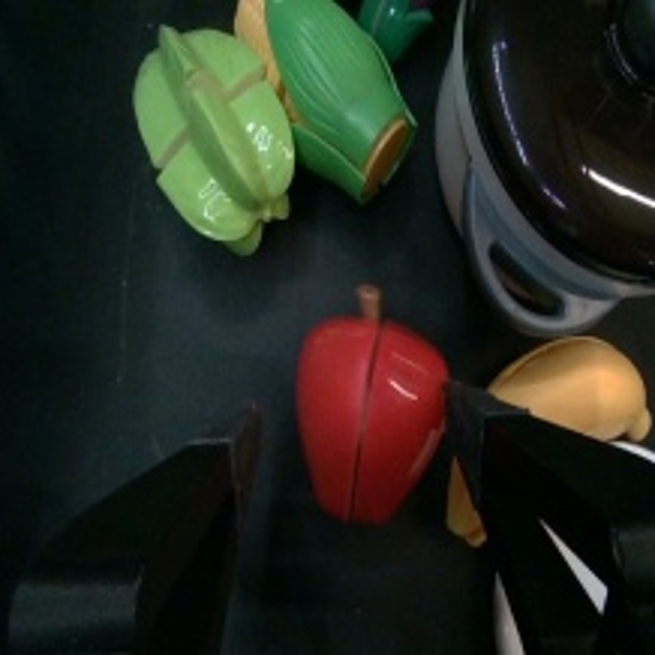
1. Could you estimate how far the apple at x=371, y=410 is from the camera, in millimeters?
149 millimeters
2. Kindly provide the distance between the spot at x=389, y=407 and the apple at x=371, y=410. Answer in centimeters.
0.6 centimeters
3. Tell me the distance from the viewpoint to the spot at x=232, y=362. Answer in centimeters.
19.8 centimeters
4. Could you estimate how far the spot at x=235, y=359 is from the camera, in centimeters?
19.8 centimeters
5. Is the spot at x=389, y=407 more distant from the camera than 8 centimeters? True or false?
true
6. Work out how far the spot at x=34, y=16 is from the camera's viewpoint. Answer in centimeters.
21.2 centimeters
